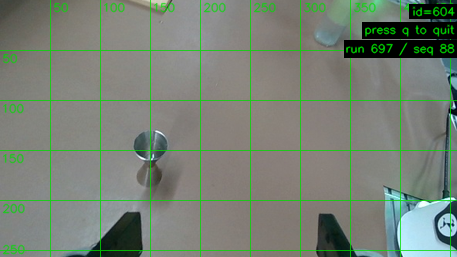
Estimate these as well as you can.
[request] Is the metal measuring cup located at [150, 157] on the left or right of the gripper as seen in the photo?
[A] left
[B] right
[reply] [A]
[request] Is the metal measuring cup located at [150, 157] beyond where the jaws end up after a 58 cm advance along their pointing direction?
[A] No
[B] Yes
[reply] [A]
